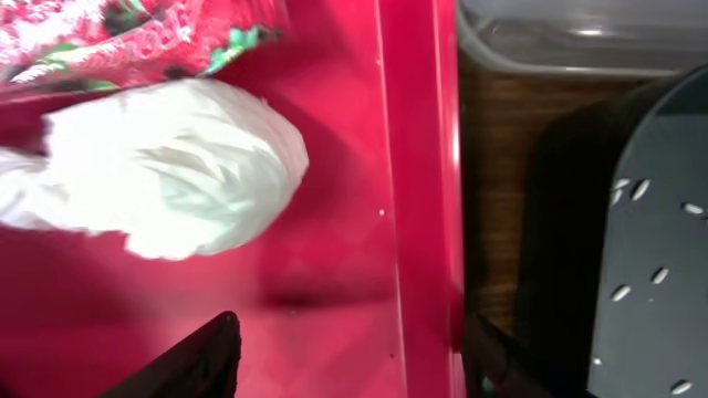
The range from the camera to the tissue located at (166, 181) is 3 inches.
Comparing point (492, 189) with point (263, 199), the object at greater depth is point (492, 189).
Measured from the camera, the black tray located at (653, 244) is 5 inches away.
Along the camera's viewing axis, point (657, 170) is 4 inches out.
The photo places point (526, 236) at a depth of 4 inches.
